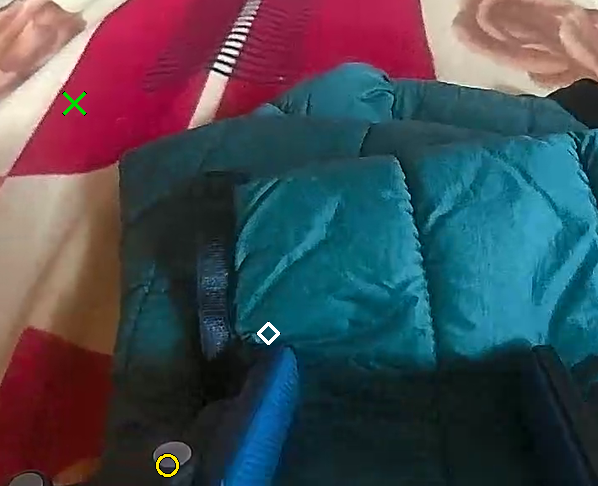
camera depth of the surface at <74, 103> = 31.3 centimeters.
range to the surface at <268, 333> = 11.7 centimeters.
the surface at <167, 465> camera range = 8.0 centimeters.
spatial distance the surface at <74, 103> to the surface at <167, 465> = 29.3 centimeters.
